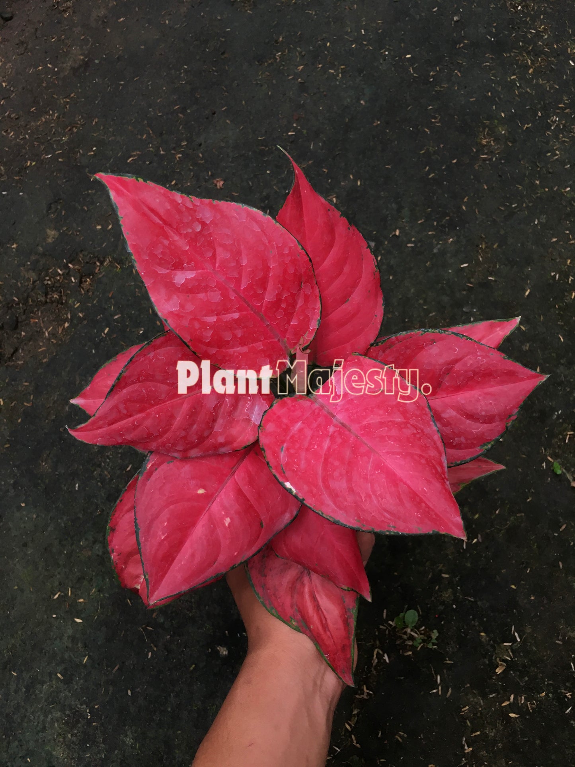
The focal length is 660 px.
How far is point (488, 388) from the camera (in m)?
0.402
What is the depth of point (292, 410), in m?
0.391
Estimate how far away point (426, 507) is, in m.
0.334
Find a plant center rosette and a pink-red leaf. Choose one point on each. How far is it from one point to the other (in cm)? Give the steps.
Plant center rosette: pixel (297, 440), depth: about 37.5 cm
Pink-red leaf: pixel (219, 274), depth: about 37.0 cm
Gap in the image plane: about 10.2 cm
Depth gap = 37.5 - 37.0 = 0.5 cm
Straight-line distance = sqrt(gap in the image plane^2 + depth gap^2) = sqrt(10.2^2 + 0.5^2) = 10.2 cm
